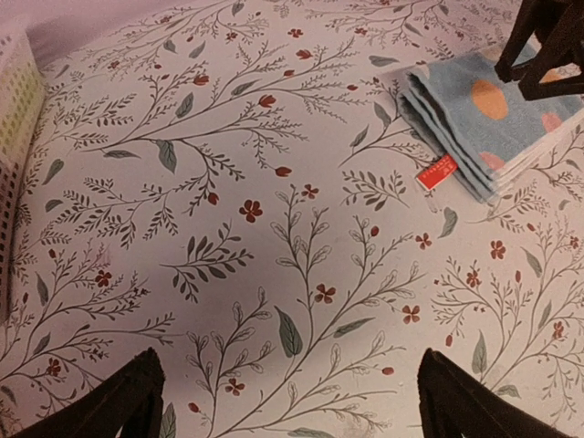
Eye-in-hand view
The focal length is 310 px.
Q: Would the small red tag need to move right or left in this photo to end up aligned with the gripper?
A. left
B. right
A: A
Q: Please indicate whether the gripper jaws are to the right or left of the towel seen at (473, 118) in the image.
A. right
B. left
A: B
Q: Would advancing the gripper 0.07 m along its pointing direction carry the fingertips beyond the point level with the small red tag?
A. No
B. Yes
A: A
